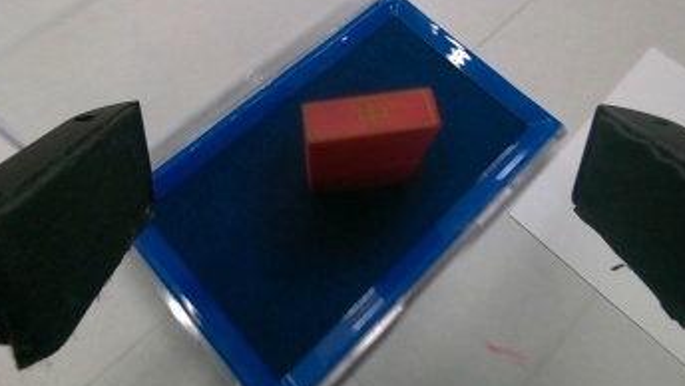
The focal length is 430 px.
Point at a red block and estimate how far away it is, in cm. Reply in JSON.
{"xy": [371, 132], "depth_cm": 10.8}
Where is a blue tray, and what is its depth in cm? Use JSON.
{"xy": [289, 267], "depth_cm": 13.1}
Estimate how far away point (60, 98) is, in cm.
16.8
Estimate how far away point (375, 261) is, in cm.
13.2
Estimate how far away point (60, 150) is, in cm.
6.7
